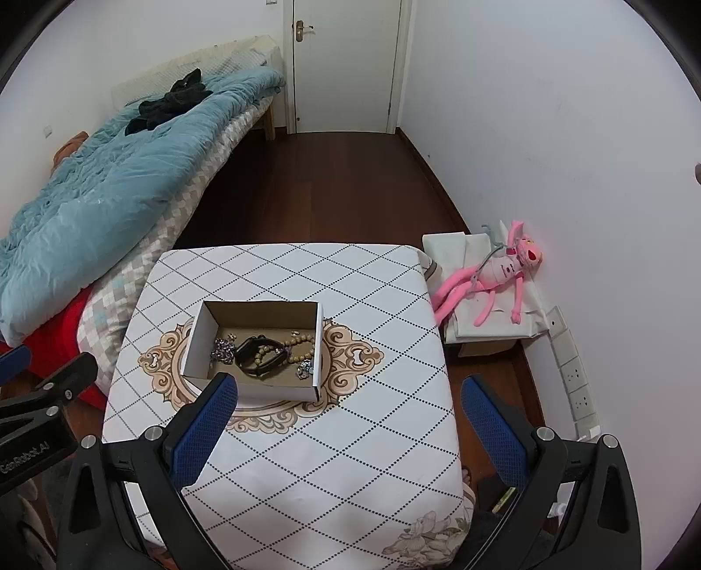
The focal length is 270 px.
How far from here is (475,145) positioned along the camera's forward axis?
940mm

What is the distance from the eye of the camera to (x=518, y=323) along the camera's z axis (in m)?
0.705

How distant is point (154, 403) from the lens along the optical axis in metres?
0.312

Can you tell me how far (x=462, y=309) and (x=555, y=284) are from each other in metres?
0.307

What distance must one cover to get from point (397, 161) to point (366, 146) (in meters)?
0.302

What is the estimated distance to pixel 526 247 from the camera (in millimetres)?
660

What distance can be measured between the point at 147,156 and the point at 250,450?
739 millimetres

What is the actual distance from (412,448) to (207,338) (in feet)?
1.076

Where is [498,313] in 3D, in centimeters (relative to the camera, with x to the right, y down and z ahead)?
(46.2, 4.8, 73.7)

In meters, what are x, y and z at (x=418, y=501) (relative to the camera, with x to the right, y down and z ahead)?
(0.090, 0.259, 0.264)

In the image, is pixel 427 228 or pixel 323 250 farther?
pixel 427 228

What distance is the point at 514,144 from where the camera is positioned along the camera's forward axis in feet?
2.272

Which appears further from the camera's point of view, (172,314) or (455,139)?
(455,139)

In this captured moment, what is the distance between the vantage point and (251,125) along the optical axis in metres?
1.147

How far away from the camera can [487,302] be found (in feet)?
2.503

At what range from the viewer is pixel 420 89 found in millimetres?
1359

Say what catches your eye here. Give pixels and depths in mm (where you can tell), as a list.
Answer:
- pink plush toy (495, 272): 748 mm
- small table (376, 421): 331 mm
- open white cardboard box (195, 346): 317 mm
- black band (259, 353)
- blue quilt (88, 193)
- wooden bead bracelet (302, 346)

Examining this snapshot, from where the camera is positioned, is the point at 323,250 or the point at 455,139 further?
the point at 455,139
